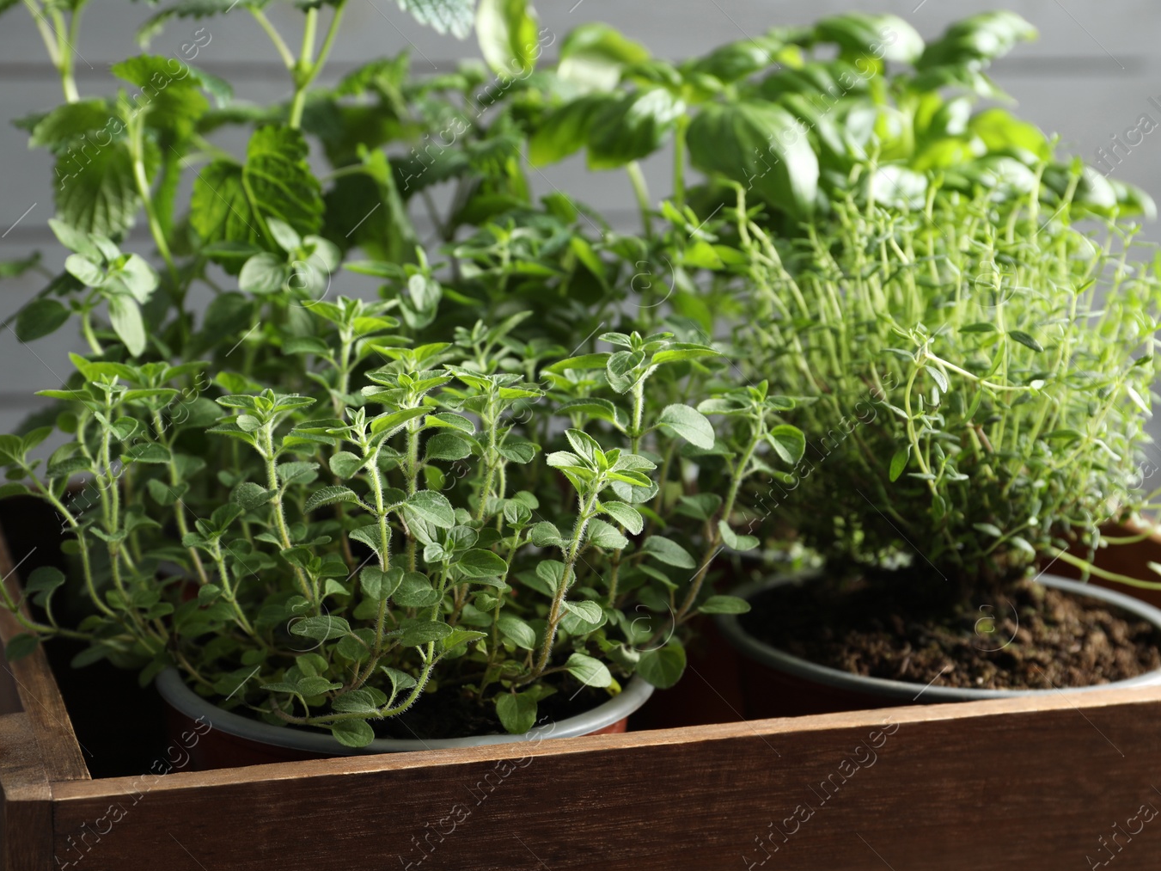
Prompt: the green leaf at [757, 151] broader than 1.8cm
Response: Yes.

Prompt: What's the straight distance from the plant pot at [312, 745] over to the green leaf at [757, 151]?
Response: 24.5cm.

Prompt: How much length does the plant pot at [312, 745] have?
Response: 11.9cm.

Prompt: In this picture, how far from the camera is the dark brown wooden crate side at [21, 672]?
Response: 43.3cm.

